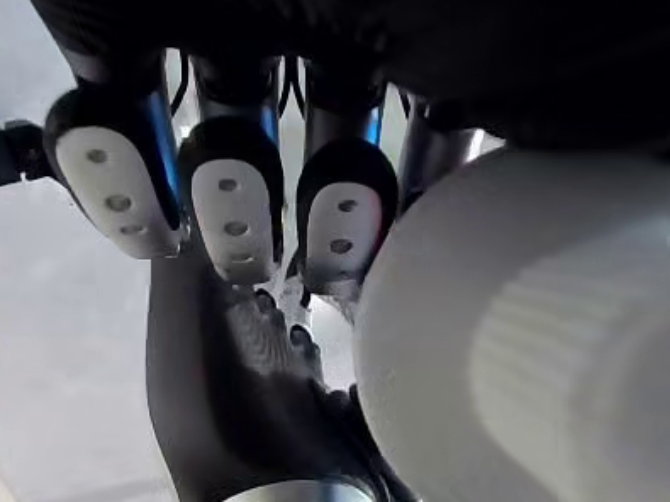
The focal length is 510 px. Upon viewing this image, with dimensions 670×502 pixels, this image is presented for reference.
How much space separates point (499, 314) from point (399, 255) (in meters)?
0.019

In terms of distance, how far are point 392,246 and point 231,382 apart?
56mm

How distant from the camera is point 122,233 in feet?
0.378

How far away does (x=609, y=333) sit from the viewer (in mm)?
59

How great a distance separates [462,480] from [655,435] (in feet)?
0.124

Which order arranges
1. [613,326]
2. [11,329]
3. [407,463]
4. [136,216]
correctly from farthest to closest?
[11,329] → [136,216] → [407,463] → [613,326]

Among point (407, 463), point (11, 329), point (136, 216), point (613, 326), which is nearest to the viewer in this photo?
point (613, 326)

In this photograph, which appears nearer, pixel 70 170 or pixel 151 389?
pixel 70 170

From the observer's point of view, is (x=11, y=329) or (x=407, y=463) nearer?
(x=407, y=463)

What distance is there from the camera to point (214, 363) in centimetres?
11.9

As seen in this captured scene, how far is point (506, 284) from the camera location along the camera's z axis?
0.069 m

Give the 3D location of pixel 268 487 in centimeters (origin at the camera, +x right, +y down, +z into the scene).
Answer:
(-1.4, 5.0, 10.4)

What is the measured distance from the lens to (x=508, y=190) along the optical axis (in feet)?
0.225

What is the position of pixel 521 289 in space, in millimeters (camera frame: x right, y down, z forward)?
(25, 5, 68)

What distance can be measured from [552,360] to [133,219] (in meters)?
0.087

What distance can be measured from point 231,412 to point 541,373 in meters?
0.072

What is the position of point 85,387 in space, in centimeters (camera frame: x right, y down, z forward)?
(-29.0, 15.9, 59.4)

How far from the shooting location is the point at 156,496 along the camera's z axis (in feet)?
2.319

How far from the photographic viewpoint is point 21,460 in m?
0.576

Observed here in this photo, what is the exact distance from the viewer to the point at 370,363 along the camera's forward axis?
3.43 inches

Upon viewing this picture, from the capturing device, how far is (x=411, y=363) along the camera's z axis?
8.2 centimetres

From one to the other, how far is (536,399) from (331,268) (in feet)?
0.217
